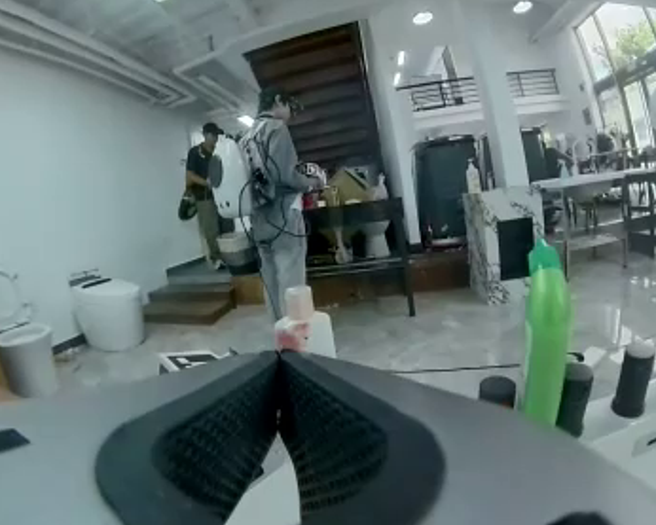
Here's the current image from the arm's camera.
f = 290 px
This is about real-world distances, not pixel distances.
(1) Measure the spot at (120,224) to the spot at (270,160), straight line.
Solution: ~205.3 centimetres
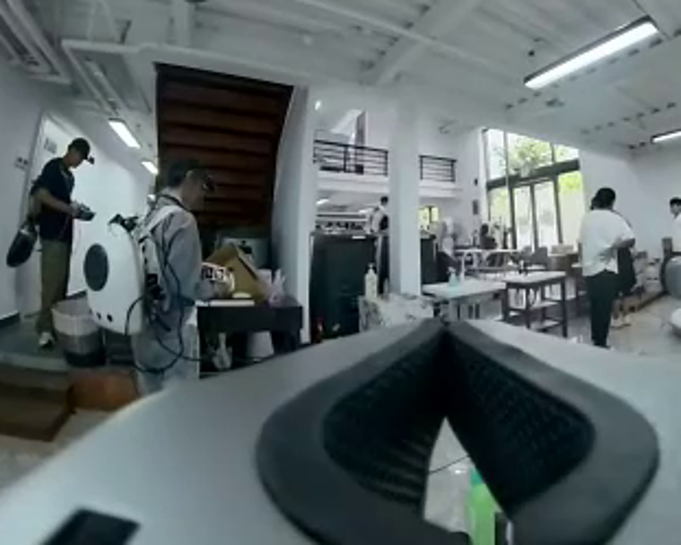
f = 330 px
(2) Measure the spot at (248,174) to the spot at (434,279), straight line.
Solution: ~239.0 centimetres
